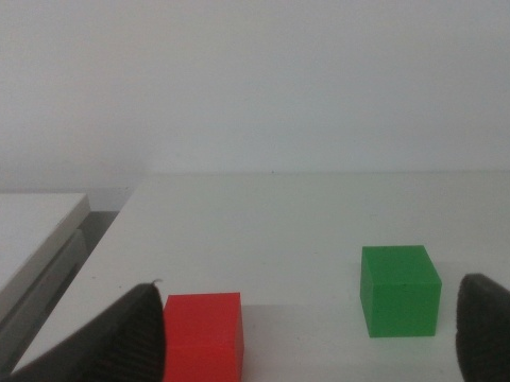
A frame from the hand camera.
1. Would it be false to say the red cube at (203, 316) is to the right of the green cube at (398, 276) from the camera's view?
Yes.
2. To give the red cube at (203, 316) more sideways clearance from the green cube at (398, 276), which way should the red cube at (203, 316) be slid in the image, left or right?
Left.
